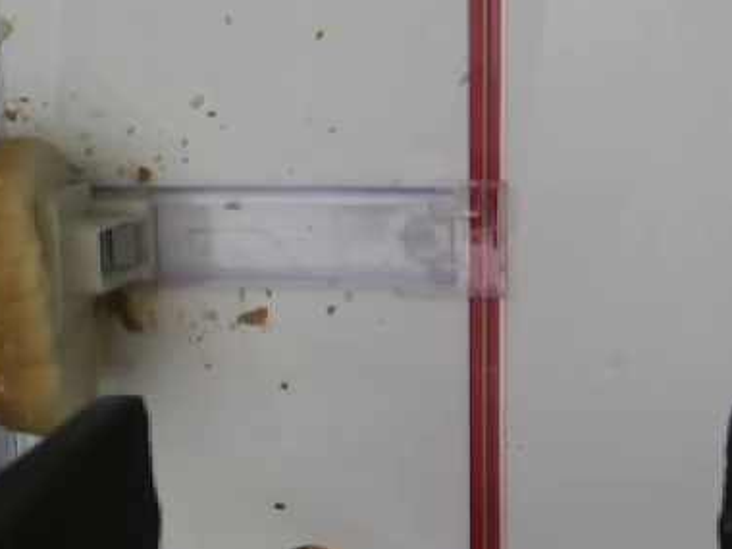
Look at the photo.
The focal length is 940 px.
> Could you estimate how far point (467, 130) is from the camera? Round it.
30 centimeters
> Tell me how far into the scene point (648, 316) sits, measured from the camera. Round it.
30 centimeters
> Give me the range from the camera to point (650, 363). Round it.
31 centimeters
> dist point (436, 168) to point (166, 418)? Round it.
13 centimeters
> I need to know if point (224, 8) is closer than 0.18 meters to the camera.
no
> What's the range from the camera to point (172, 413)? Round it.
33 centimeters
